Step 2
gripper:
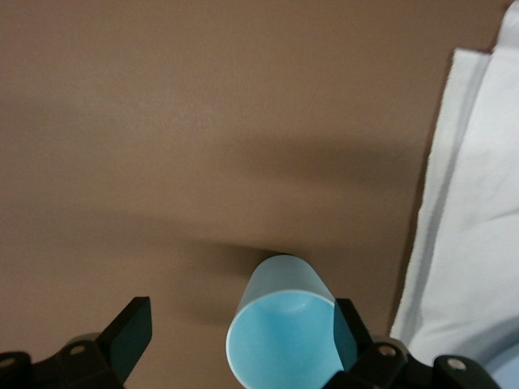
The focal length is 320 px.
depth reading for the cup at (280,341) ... 240 mm
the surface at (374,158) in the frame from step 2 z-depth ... 243 mm
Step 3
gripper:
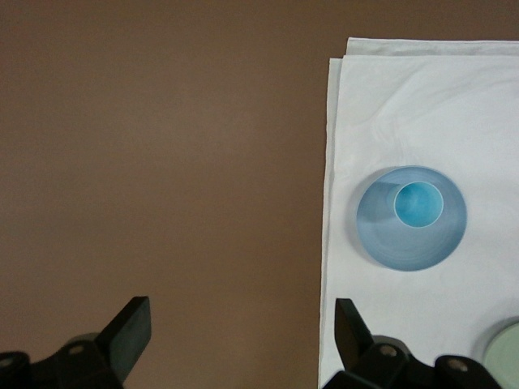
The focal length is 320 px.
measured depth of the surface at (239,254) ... 636 mm
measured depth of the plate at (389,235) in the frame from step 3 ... 591 mm
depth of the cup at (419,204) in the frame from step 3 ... 566 mm
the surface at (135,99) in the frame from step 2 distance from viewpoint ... 236 mm
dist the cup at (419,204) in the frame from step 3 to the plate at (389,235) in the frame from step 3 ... 77 mm
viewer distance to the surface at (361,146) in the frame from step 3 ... 581 mm
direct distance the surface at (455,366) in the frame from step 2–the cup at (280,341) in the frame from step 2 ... 162 mm
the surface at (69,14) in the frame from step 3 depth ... 602 mm
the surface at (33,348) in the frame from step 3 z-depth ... 715 mm
